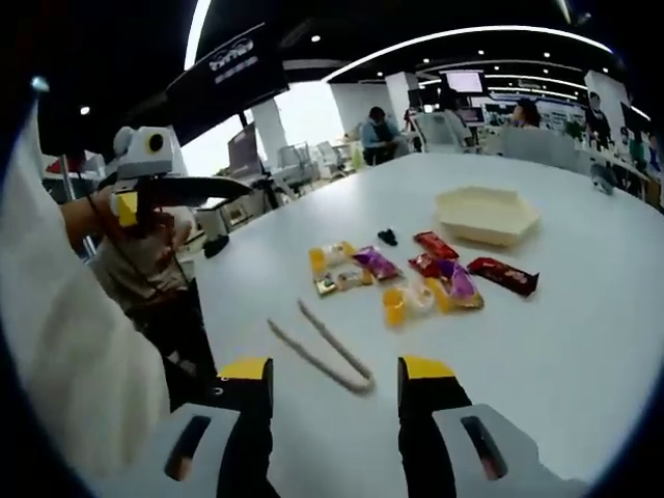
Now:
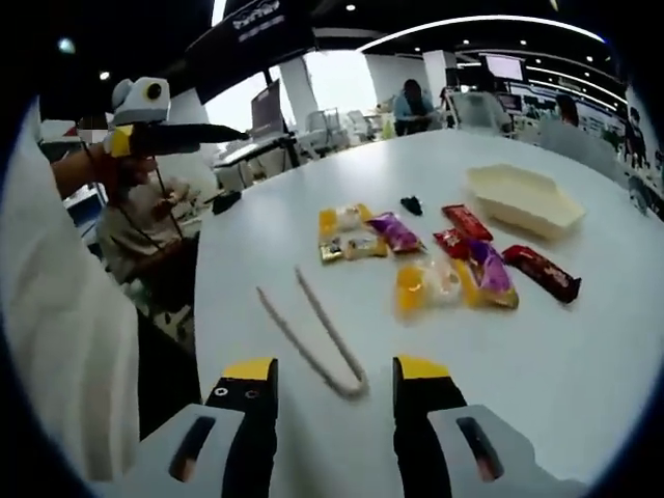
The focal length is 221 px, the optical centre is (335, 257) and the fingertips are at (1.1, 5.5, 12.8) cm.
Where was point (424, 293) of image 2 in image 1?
[406, 307]
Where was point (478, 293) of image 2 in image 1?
[449, 301]
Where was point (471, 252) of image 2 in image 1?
[440, 271]
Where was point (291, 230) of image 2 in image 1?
[282, 268]
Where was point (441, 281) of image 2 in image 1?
[418, 297]
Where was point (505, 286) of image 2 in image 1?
[470, 292]
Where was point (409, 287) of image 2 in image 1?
[393, 305]
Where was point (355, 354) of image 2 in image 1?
[360, 360]
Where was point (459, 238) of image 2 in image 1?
[429, 260]
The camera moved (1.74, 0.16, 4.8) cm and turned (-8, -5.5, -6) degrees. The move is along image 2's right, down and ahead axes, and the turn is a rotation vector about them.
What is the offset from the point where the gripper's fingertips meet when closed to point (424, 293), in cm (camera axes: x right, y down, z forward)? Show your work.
In image 1: (406, 307)
Lens distortion: small
Without the rotation = (406, 307) rotated by (8, 5.5, 6) degrees = (424, 285)
Shift in y = 285 - 293 = -8 px, too small to triangulate
Depth by eye: about 15.3 cm
Right of the camera: about 6.6 cm
Down from the camera: about 2.7 cm
Offset = (right, down, depth) - fingertips = (6.6, 2.7, 15.3) - (1.1, 5.5, 12.8) = (5.5, -2.8, 2.5) cm
Would the fingertips close on that exact spot? no
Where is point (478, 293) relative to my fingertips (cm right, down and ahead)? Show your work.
In image 1: (449, 301)
Lens distortion: too large to triangulate
Depth by eye: about 14.9 cm
Right of the camera: about 11.5 cm
Down from the camera: about 2.9 cm
Offset = (right, down, depth) - fingertips = (11.5, 2.9, 14.9) - (1.1, 5.5, 12.8) = (10.4, -2.6, 2.1) cm
Would the fingertips close on that exact spot? no
